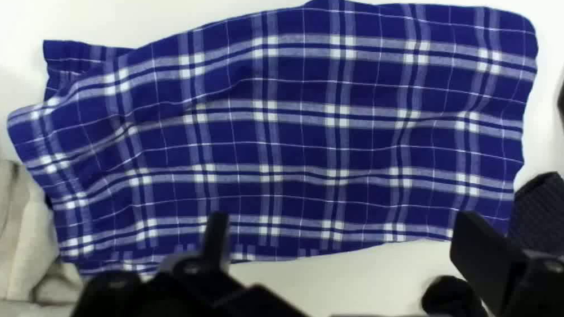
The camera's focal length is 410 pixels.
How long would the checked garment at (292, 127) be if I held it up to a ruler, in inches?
19.9 in.
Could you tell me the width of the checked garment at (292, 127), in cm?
26.4 cm.
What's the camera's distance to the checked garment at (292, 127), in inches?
16.8 in.
